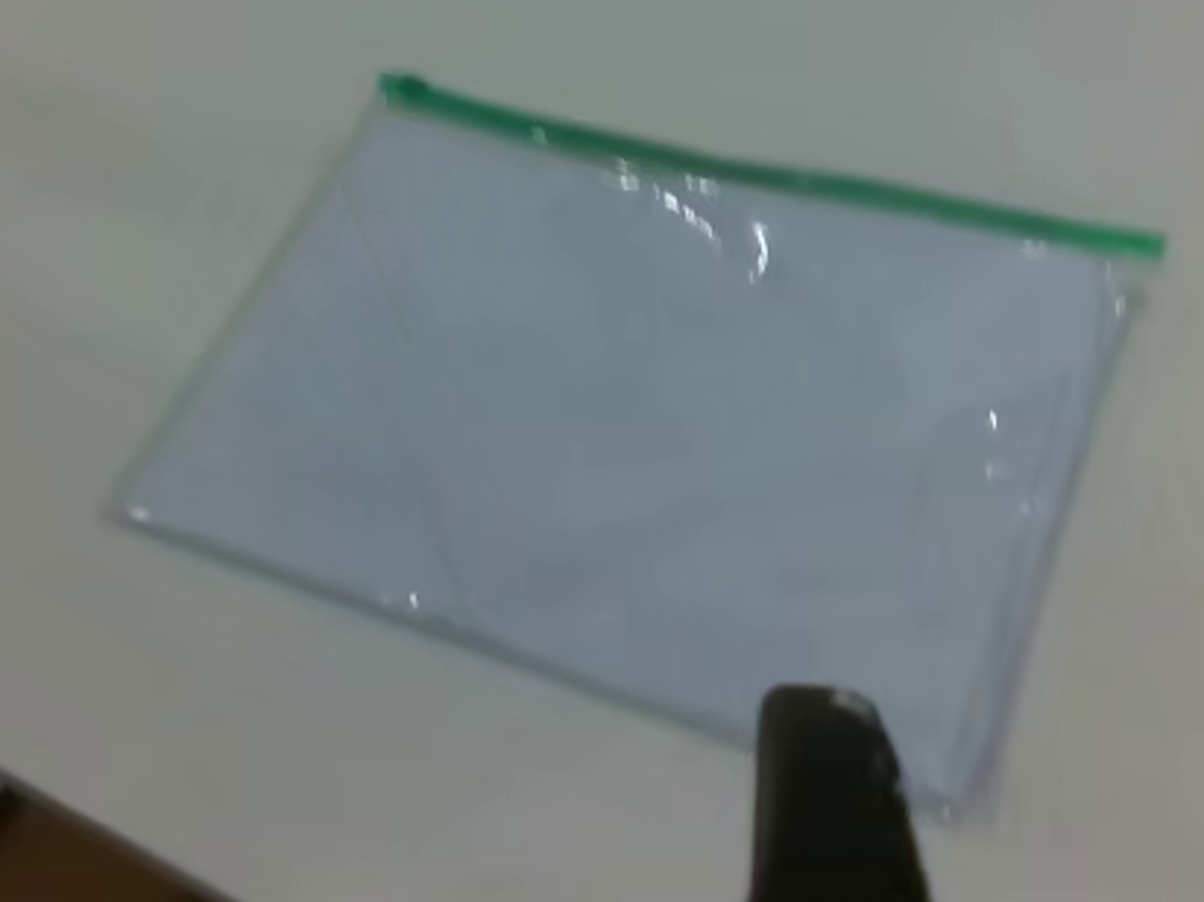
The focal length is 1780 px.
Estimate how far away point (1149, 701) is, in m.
0.56
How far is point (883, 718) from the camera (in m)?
0.57
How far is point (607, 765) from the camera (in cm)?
56.5
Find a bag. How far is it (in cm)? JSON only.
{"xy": [645, 429], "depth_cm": 63.8}
